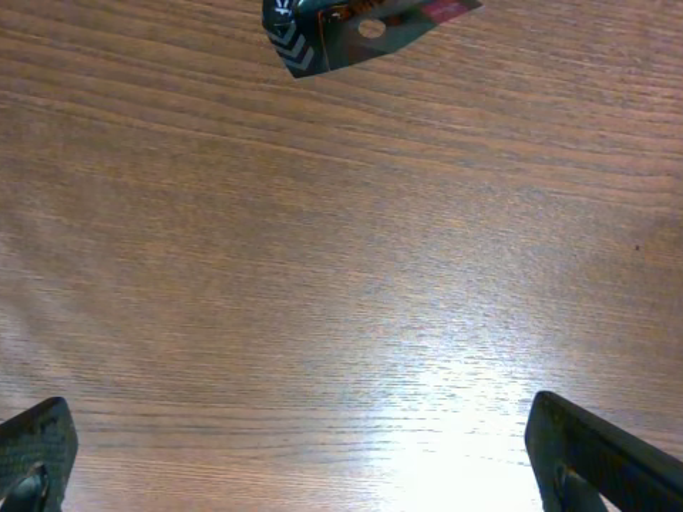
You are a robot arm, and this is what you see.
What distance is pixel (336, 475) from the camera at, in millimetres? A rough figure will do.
~269 mm.
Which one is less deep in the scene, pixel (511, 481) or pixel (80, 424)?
Pixel (80, 424).
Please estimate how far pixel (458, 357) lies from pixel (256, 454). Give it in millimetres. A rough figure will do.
~124 mm.
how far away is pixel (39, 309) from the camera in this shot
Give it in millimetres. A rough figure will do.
~210 mm.
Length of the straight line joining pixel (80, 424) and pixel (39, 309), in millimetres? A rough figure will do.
~69 mm.
